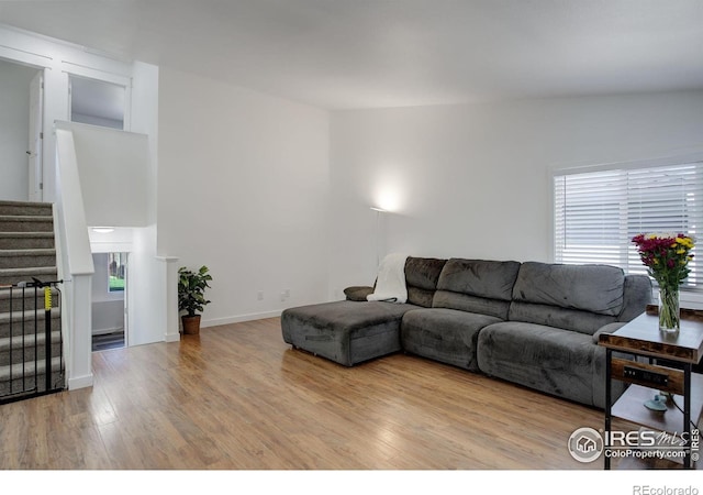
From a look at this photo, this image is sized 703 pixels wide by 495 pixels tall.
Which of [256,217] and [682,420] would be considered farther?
[256,217]

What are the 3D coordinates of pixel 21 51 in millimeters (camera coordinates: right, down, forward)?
(-4368, -2594, 5125)

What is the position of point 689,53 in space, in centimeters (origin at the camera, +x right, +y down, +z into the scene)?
(224, -129, 257)

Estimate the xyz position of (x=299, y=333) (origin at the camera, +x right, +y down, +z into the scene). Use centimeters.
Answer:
(-54, 89, 400)

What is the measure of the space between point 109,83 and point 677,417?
736 cm

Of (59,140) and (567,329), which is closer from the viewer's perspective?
(567,329)

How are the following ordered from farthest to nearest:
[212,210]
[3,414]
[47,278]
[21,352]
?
[212,210] → [47,278] → [21,352] → [3,414]

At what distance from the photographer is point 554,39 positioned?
8.59 ft

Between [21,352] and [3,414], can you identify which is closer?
[3,414]

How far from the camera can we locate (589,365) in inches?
107

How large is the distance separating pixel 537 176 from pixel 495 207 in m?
0.55

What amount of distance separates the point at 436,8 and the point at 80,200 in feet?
12.0

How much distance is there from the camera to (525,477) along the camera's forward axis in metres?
1.89

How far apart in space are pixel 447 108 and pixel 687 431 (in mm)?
4011

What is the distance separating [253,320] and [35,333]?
261 centimetres

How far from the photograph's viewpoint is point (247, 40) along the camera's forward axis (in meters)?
3.48

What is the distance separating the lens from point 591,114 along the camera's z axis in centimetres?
375

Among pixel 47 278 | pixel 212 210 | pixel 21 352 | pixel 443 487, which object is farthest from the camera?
pixel 212 210

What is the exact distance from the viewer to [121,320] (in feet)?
25.8

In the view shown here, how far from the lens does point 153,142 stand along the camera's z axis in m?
4.90

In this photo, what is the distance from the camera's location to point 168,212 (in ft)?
15.8

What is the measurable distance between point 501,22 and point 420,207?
2.80 meters

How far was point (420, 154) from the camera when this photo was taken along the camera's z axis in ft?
16.8
